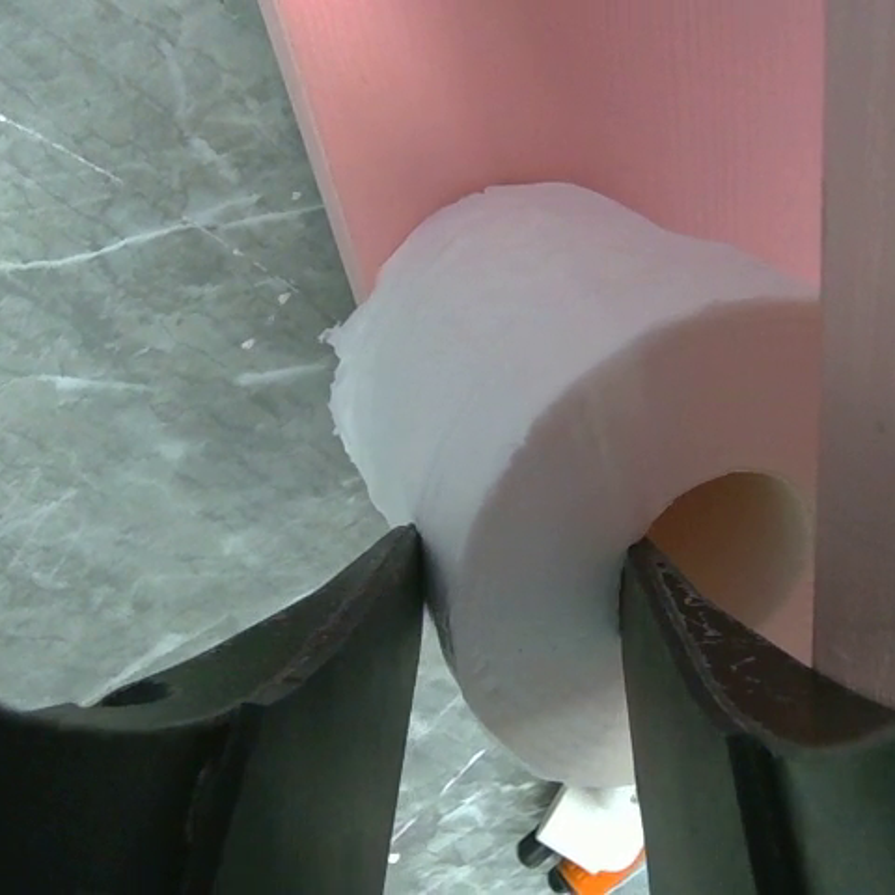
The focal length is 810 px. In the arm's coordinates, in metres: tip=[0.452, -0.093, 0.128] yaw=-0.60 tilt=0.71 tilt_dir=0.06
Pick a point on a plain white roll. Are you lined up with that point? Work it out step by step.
Plain white roll: pixel (578, 349)
Spot straight below the gripper: (524, 546)
Gap right in the image: about 0.002 m
Gap up in the image: about 0.043 m
Image right, in the arm's axes = (cos(yaw), sin(yaw)) = (cos(-0.60), sin(-0.60)) = (0.825, -0.565)
Image up, in the arm's axes = (-sin(yaw), cos(yaw)) = (0.565, 0.825)
Move = gap right * image right + gap up * image up = 0.002 * (0.825, -0.565) + 0.043 * (0.565, 0.825) = (0.026, 0.034) m
Goal = tip + move = (0.452, -0.093) + (0.026, 0.034) = (0.478, -0.059) m
Distance to move = sqrt(0.026^2 + 0.034^2) = 0.043 m
Lined up (within 0.02 m)? 0.043 >= 0.02, so no
